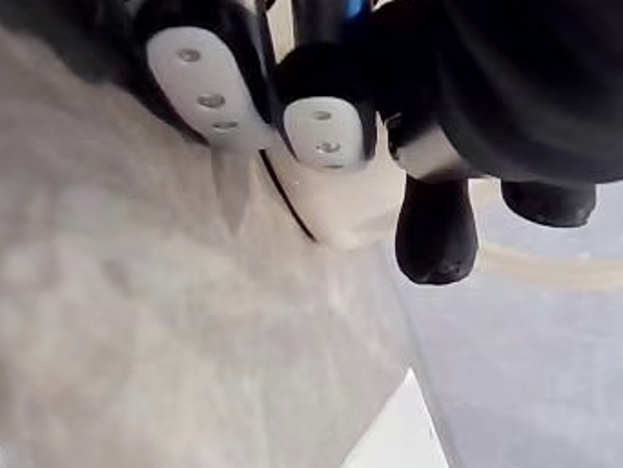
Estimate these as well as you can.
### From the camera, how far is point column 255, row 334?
Roughly 0.144 metres from the viewpoint.

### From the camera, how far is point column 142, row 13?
Roughly 0.091 metres from the viewpoint.

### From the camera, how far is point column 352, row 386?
Roughly 0.240 metres from the viewpoint.

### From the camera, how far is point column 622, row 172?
Roughly 0.070 metres from the viewpoint.

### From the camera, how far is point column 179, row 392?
Roughly 0.104 metres from the viewpoint.

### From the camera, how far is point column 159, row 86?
Roughly 0.107 metres from the viewpoint.

